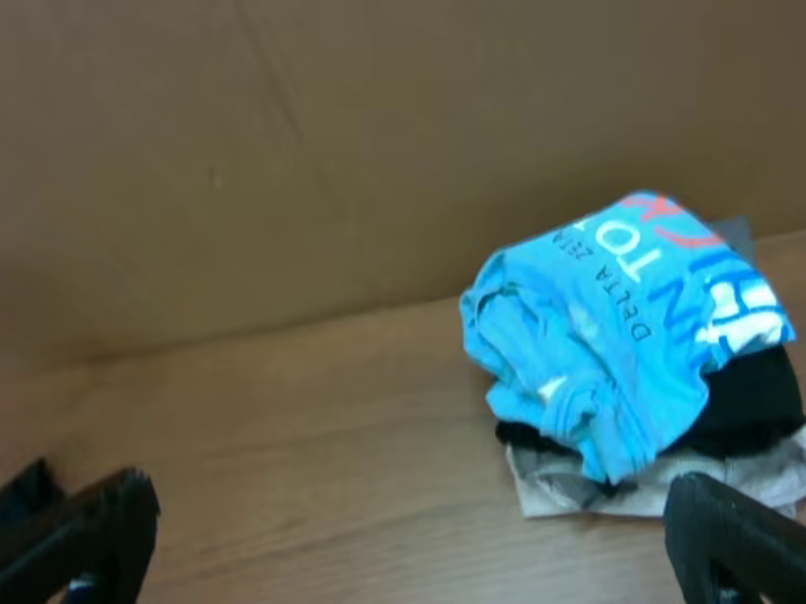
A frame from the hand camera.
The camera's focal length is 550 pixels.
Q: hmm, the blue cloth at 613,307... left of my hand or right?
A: Relative to the end effector, the blue cloth at 613,307 falls on the right.
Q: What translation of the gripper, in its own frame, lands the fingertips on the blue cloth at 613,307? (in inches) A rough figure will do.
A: Using the gripper's own axes, the move from the fingertips to the blue cloth at 613,307 is 7 in right, 5 in down and 13 in forward.
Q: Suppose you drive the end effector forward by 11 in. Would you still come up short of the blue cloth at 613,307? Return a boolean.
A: true
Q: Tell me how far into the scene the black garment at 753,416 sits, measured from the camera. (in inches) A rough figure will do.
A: The image puts the black garment at 753,416 at a depth of 16 in.
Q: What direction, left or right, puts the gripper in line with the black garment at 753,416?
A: For alignment with the black garment at 753,416, the direction of travel is right.
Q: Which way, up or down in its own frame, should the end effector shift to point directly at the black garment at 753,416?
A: To aim directly at the black garment at 753,416, the end effector must shift, in its own frame, down.
